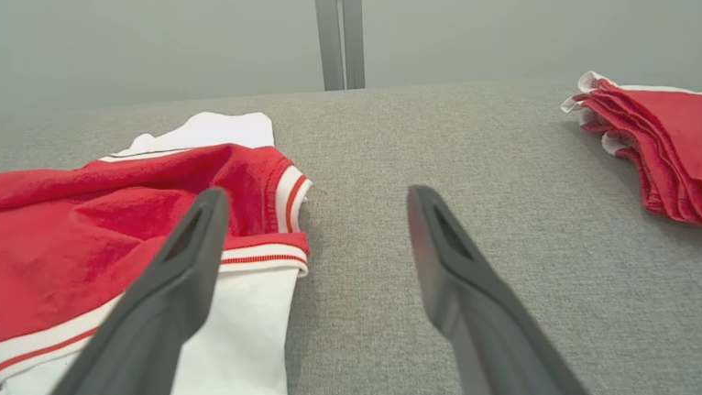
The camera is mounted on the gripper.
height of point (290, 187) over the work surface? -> It's 2.1 inches up.
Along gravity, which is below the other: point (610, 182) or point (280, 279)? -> It's point (610, 182).
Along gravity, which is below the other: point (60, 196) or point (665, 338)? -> Point (665, 338) is lower.
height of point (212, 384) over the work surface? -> Its height is 0.7 inches.
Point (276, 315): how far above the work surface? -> Its height is 1.5 inches.
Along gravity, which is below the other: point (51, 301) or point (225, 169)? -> Point (51, 301) is lower.
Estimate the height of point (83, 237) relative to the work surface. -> Its height is 2.0 inches.
